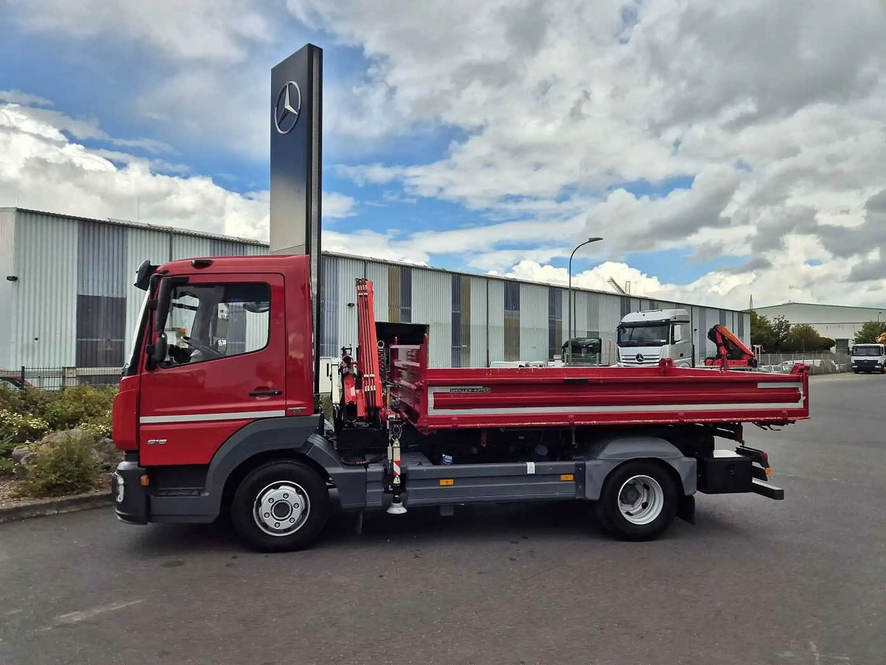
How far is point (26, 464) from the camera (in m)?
7.57
